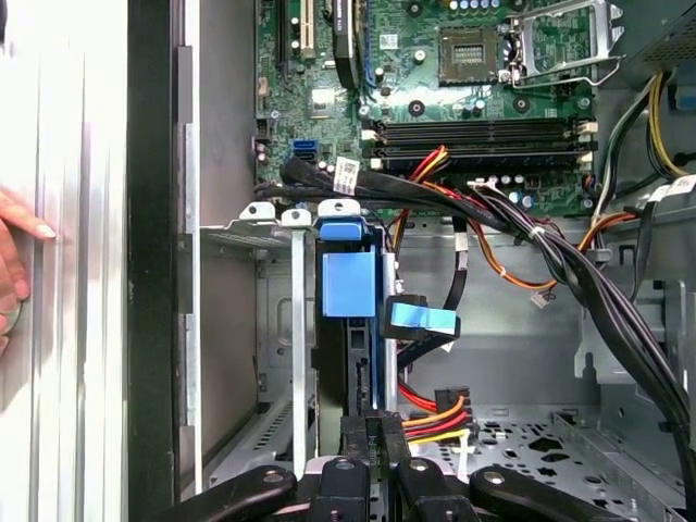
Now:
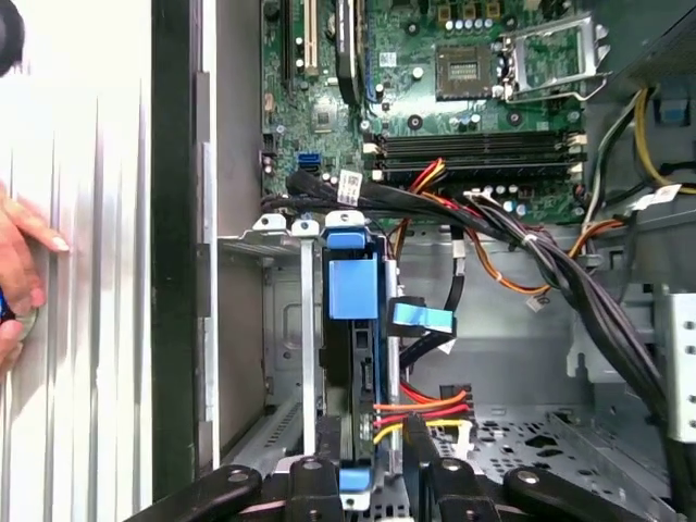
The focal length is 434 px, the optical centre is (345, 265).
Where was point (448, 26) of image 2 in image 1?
[453, 6]
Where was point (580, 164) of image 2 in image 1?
[590, 153]
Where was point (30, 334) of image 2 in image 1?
[15, 328]
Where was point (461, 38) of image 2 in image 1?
[466, 19]
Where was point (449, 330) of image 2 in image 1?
[452, 331]
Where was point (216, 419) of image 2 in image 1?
[199, 423]
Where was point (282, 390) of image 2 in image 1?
[275, 388]
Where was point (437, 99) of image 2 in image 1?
[440, 84]
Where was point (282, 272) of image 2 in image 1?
[276, 265]
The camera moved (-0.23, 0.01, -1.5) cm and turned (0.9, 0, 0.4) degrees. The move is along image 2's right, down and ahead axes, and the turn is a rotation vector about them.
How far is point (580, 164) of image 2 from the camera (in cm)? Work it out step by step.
Match in image 1: (590, 153)
Lens distortion: small
With the camera's turn undone = (590, 153) rotated by (-0.9, 0, -0.4) degrees = (588, 159)
Shift in x = 588 − 580 = 8 px, too small to triangulate
Depth by eye ≈ 30.0 cm
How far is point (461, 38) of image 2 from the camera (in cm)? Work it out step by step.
Match in image 1: (466, 19)
Lens distortion: small
With the camera's turn undone = (466, 19) rotated by (-0.9, 0, -0.4) degrees = (463, 27)
Shift in y = 27 − 38 = -11 px
Pixels from centre = 27 − 265 = -238 px
Depth = (focal length × move down − pixels from centre × move ahead) / shift = (434 × 0.01 − (-238) × (-1.5)) / (-11) = (4.34 − 357) / (-11) = -352.66 / (-11) = 32.1 cm
